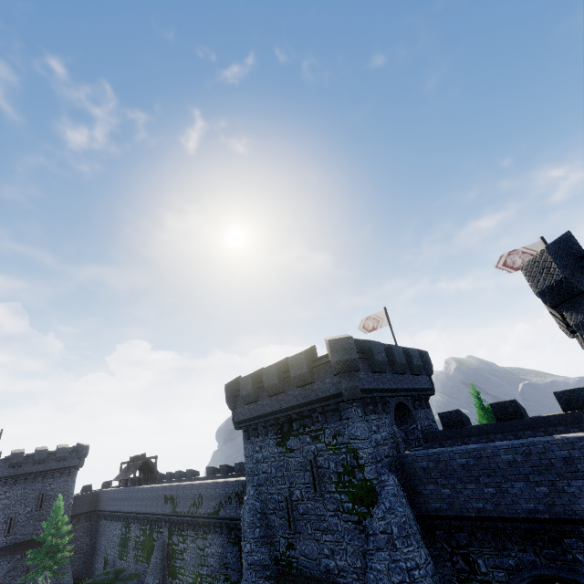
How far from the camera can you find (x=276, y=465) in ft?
58.2

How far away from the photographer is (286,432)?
17750 millimetres

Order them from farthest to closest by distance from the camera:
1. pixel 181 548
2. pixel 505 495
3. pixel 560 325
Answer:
pixel 181 548
pixel 560 325
pixel 505 495

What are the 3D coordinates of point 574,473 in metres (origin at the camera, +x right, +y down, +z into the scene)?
(10.58, 6.78, 10.94)

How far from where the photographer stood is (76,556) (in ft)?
140

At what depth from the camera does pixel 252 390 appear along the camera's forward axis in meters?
19.4

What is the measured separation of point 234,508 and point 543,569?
20.0 meters

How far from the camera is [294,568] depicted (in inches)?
605

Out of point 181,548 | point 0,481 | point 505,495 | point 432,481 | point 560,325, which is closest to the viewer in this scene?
point 505,495

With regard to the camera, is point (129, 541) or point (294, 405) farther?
point (129, 541)

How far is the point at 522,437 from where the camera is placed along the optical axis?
14.9 meters

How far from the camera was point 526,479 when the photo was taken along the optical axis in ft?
38.8

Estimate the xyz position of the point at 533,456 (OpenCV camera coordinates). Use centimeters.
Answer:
(978, 667, 1183)

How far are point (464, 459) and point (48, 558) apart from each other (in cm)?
4611

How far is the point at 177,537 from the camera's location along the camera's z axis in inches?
1144

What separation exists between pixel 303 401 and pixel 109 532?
4573cm

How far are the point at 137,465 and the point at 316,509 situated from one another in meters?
37.5

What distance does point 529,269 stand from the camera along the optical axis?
35.0ft

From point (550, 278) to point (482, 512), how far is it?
1032cm

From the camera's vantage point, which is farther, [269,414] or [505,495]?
[269,414]

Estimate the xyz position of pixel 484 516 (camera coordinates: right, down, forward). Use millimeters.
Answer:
(8197, 9560, 12461)

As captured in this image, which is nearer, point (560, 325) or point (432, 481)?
point (432, 481)

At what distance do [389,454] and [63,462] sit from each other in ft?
167
